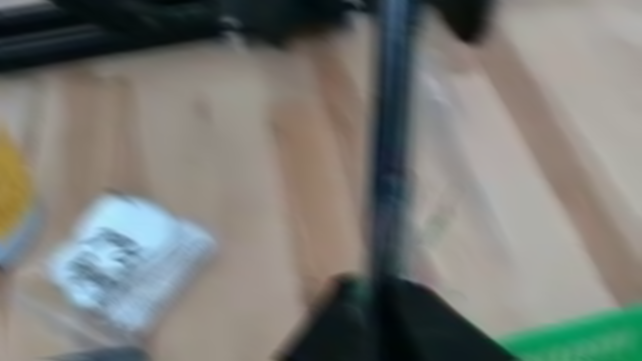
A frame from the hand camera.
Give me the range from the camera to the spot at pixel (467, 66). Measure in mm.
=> about 524 millimeters
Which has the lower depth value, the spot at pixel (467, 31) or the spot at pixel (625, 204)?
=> the spot at pixel (467, 31)
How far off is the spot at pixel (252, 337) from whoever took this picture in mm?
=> about 367 millimeters
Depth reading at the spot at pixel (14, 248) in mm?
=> about 413 millimeters
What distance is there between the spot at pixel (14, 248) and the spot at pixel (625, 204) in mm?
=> about 393 millimeters
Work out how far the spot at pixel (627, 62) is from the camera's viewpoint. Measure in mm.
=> about 513 millimeters
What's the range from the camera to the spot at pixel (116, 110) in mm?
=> about 517 millimeters
